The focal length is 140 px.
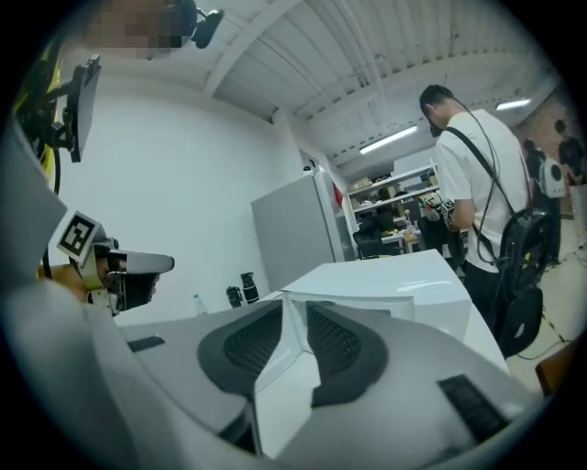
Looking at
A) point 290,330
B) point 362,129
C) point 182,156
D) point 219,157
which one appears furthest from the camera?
point 362,129

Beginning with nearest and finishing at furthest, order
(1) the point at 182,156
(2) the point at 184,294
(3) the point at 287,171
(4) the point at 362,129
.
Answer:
(2) the point at 184,294 < (1) the point at 182,156 < (3) the point at 287,171 < (4) the point at 362,129

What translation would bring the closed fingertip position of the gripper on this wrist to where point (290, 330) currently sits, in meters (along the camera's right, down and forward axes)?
(-0.006, 0.257, 0.280)

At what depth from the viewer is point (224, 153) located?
40.03 inches

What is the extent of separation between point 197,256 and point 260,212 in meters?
0.495

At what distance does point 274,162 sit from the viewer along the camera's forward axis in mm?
1499

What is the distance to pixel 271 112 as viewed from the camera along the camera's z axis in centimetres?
162.7

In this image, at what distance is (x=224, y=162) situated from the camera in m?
1.007

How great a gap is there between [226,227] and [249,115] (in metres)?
1.463

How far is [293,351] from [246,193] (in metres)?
1.116

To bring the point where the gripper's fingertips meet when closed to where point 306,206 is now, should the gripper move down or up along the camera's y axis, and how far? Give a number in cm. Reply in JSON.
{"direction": "up", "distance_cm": 20.5}

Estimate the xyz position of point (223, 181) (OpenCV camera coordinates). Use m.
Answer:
(-0.552, -0.401, 0.973)

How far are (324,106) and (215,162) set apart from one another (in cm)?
194.0

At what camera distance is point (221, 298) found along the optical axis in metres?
0.781

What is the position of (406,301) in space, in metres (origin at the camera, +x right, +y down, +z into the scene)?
(0.206, 0.126, 0.199)

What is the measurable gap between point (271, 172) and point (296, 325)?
1.419 m

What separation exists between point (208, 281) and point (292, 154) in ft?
5.038

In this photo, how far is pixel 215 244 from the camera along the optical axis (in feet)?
2.752

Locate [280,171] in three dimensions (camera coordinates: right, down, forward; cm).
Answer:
(-16.7, -72.2, 153.7)

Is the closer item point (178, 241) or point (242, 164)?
point (178, 241)

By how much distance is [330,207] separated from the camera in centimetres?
69.4

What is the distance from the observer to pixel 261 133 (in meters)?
1.447

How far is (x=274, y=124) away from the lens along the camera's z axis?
164.3cm

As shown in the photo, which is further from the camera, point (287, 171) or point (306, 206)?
point (287, 171)

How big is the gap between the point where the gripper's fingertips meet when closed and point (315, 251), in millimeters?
674

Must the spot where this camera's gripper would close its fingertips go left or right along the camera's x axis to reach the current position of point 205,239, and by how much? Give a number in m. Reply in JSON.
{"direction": "left", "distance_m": 0.559}
